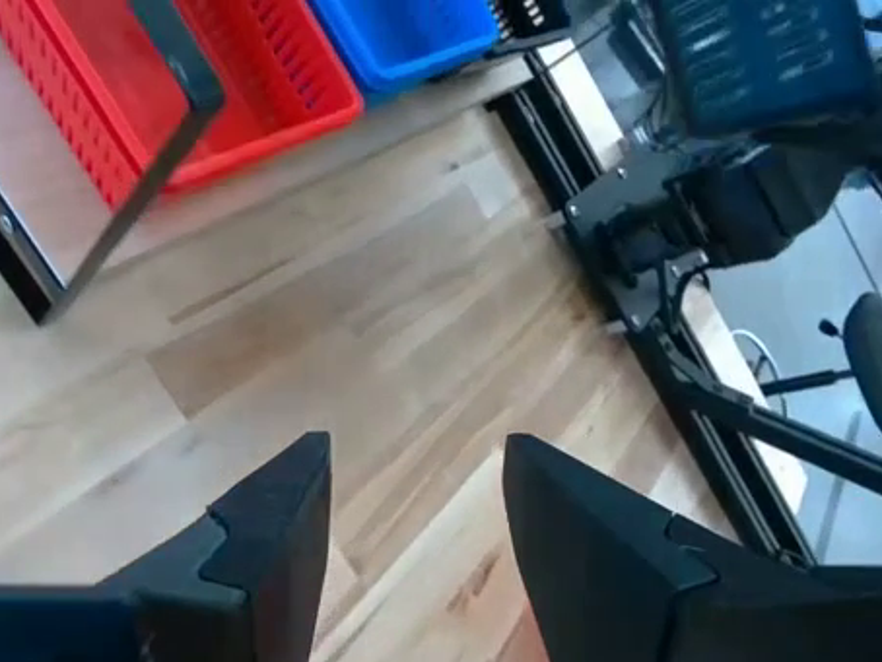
1. The blue basket seen at column 403, row 39 relative to the end effector axis, up/down, as seen from the wrist camera? Give it in cm. No need to be exact.
It's 11 cm up.
2. The red basket seen at column 67, row 30 relative to the end effector axis, up/down, as seen from the wrist camera? Give it in cm. No need to be exact.
It's 9 cm up.
3. For alignment with the red basket seen at column 67, row 30, is a left correction of the hand required? (Y/N)
Y
4. After going 10 cm forward, am I still short of the blue basket seen at column 403, row 39? (Y/N)
Y
5. How far does the arm still need to advance before the fingertips are even with the red basket seen at column 67, row 30? Give it in cm. No need to be exact.
Something like 13 cm.
